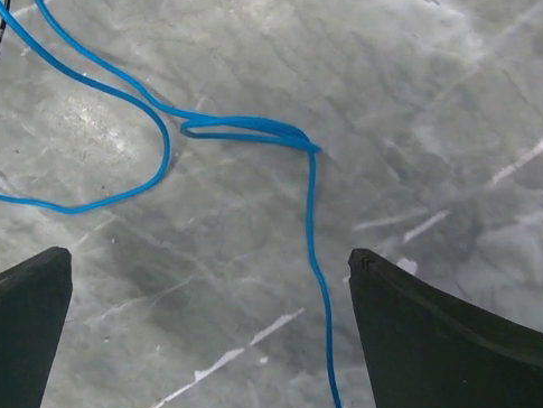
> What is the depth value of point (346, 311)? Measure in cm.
17.2 centimetres
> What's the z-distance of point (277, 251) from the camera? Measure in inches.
6.5 inches
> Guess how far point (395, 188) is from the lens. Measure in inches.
6.3 inches
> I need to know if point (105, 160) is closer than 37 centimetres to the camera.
Yes
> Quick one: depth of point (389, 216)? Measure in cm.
16.2 centimetres
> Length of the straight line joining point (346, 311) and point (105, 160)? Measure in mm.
97 millimetres
